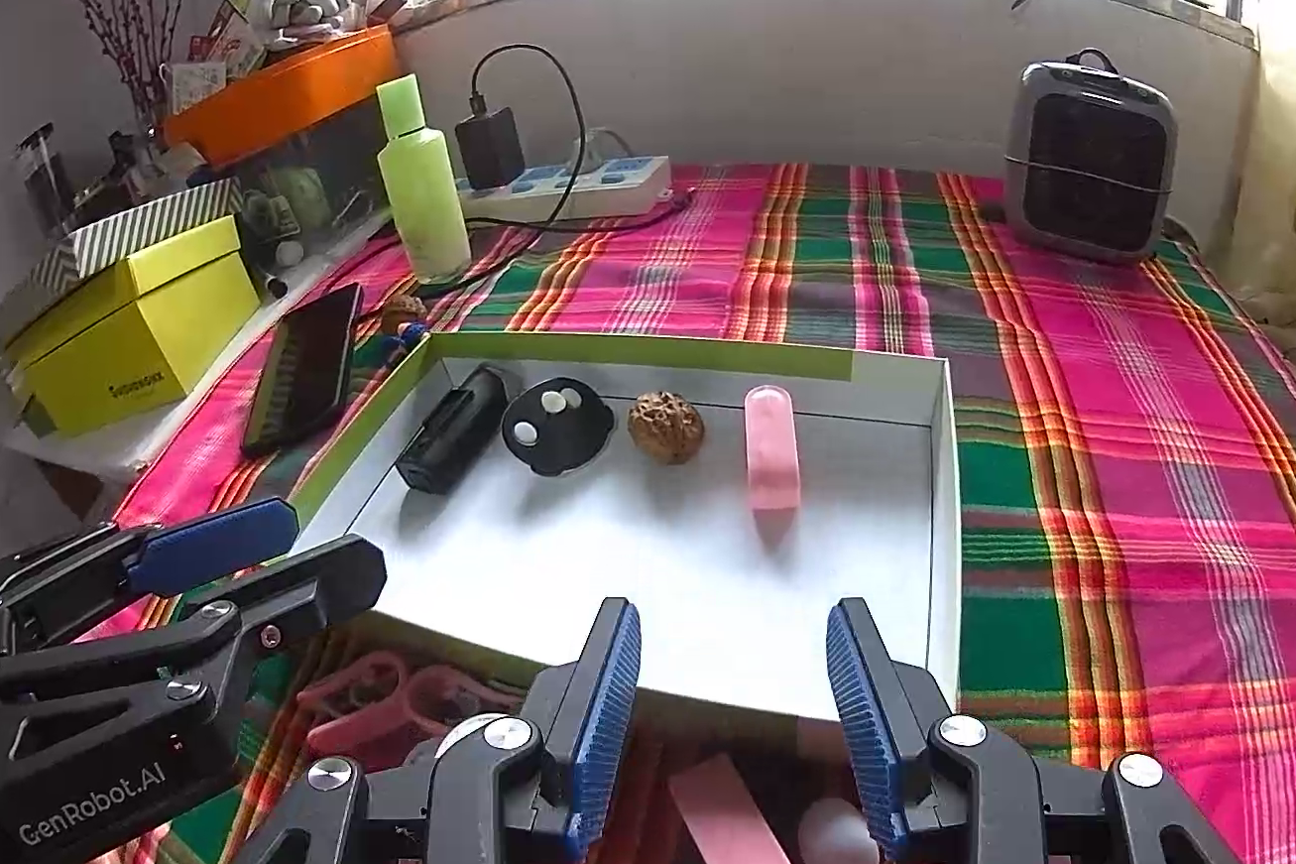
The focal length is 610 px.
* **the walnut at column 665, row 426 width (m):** 0.03
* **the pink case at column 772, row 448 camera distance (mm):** 213
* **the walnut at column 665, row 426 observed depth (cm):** 23
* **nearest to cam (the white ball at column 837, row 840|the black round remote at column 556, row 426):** white ball
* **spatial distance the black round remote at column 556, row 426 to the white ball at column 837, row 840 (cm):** 18
